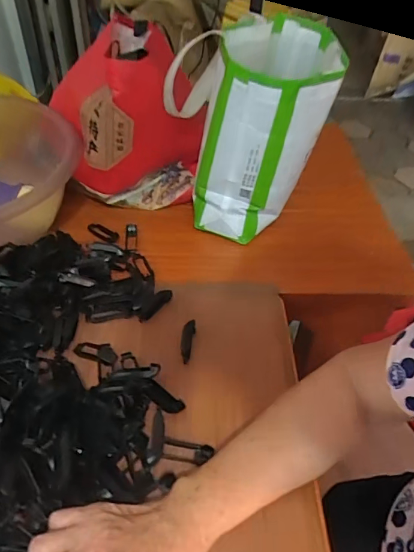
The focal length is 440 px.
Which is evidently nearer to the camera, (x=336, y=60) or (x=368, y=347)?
(x=368, y=347)

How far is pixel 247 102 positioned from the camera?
1.772 feet

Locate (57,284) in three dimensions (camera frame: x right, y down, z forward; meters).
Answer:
(-0.184, 0.010, 0.548)

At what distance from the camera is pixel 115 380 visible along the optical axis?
1.482 feet

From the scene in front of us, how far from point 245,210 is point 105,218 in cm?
21.9

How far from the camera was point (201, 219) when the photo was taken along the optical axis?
678 mm

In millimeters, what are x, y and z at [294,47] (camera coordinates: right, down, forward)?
(149, -390, 754)

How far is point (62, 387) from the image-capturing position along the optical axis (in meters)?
0.439

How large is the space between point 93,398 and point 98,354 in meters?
0.063

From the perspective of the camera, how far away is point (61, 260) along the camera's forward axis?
0.588 metres

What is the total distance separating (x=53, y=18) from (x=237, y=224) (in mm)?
1405

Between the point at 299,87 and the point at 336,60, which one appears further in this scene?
the point at 336,60

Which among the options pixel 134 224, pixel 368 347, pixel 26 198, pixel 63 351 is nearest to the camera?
pixel 368 347

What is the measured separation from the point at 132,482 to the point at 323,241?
0.455 m

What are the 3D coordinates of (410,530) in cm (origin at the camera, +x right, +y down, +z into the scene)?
(21.0, 26.2, 45.6)

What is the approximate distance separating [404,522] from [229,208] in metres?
0.441

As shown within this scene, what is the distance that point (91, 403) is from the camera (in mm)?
430

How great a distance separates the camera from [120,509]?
355 millimetres

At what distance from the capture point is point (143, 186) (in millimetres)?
715

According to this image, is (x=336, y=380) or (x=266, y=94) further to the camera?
(x=266, y=94)

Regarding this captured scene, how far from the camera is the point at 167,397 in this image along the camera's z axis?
458 mm

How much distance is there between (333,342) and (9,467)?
538 millimetres

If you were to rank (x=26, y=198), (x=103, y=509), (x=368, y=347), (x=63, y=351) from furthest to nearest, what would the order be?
1. (x=26, y=198)
2. (x=63, y=351)
3. (x=368, y=347)
4. (x=103, y=509)
